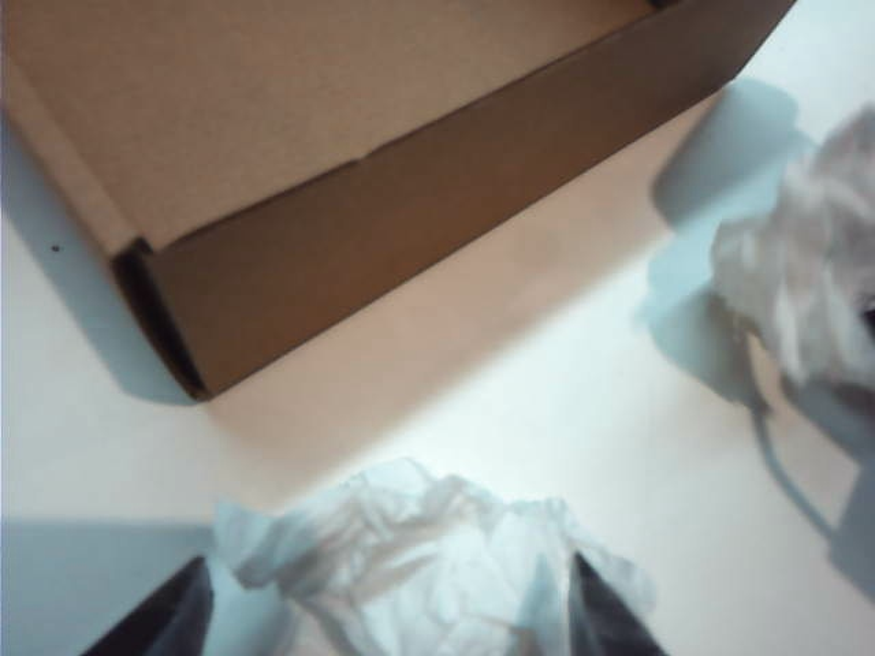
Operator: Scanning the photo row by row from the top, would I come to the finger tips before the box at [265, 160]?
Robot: No.
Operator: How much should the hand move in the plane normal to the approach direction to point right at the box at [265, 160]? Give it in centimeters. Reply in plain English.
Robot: Aligning the claw with the box at [265, 160] in the gripper's own frame takes 4.0 centimeters left and 3.9 centimeters up.
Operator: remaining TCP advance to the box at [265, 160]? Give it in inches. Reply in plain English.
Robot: Ignoring sideways offset, the box at [265, 160] is ahead of the fingertips along the tool axis by 3.9 inches.
